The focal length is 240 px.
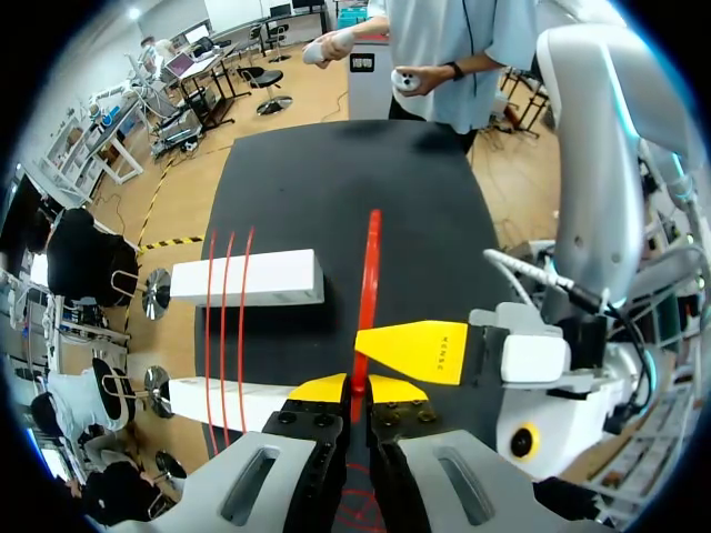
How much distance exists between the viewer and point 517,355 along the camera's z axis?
7.8cm

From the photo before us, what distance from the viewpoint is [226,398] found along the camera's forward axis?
275 millimetres

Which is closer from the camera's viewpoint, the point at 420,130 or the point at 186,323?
the point at 420,130

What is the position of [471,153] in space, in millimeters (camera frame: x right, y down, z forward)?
(912, -995, 1599)

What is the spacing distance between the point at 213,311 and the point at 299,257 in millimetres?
255

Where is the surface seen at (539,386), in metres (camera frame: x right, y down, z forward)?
(0.079, 0.050, 0.073)

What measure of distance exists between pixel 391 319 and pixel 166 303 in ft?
5.309

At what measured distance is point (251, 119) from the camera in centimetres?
175.2

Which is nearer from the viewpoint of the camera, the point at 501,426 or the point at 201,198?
the point at 501,426

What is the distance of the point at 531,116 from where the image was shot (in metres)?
1.891

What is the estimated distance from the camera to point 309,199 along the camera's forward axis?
1.663 feet

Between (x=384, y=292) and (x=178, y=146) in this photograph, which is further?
(x=178, y=146)

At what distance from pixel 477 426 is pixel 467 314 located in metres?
0.239

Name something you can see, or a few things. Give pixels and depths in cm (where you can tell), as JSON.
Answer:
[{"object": "white boxes", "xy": [250, 279], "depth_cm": 33.3}, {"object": "red tape", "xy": [369, 268]}]

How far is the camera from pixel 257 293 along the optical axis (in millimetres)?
337

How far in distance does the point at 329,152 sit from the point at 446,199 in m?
0.319

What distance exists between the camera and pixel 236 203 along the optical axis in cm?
50.6

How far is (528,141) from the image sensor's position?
5.700 ft
